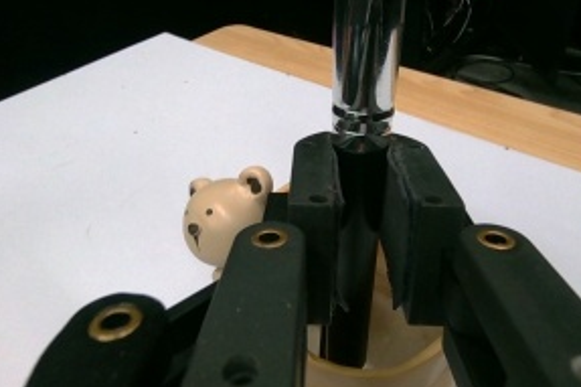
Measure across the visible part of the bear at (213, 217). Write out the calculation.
Real size ≈ 2.8 cm
Endpoints: (190, 249), (252, 167)
Apparent size = sqrt((252 - 190)^2 + (249 - 167)^2) = 103 px
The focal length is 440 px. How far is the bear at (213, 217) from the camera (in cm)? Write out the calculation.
Distance from the camera = focal length * real size / apparent size = 440 * 2.8 / 103 = 12.0 cm
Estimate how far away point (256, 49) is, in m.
0.494
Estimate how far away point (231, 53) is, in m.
0.493
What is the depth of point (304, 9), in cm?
141.9
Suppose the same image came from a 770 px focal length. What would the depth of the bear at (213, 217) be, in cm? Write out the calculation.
Distance from the camera = focal length * real size / apparent size = 770 * 2.8 / 103 = 20.9 cm
